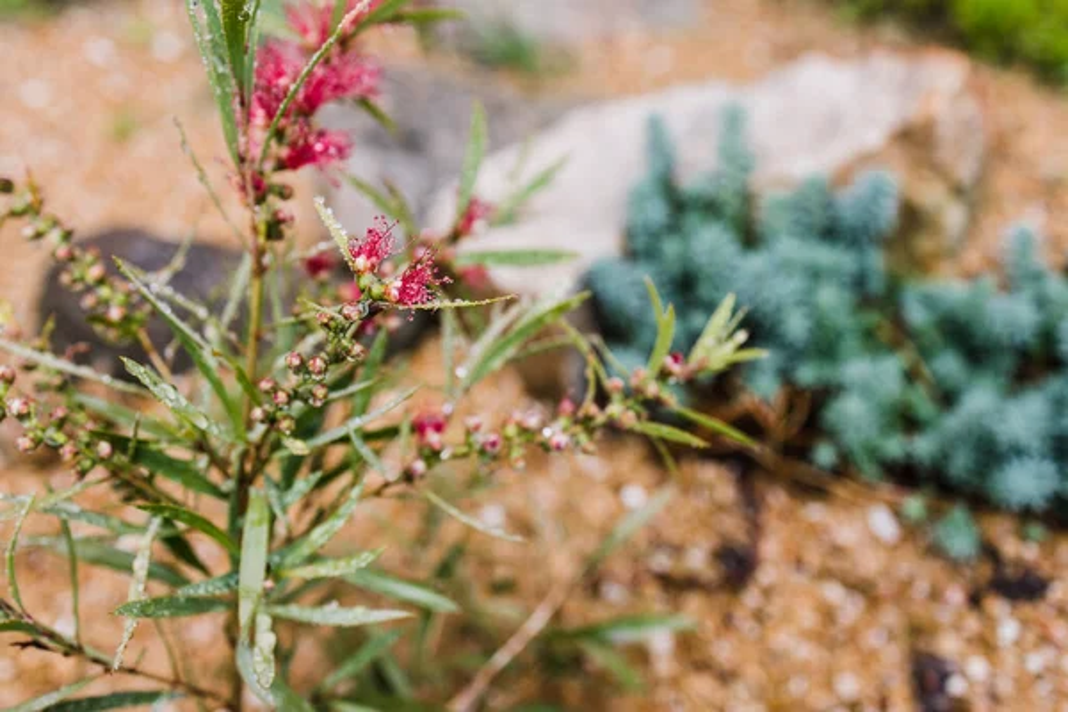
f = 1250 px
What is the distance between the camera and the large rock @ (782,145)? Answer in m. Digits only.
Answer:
0.883
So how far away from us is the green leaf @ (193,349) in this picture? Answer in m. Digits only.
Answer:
0.370
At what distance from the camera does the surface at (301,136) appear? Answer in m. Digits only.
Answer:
0.371
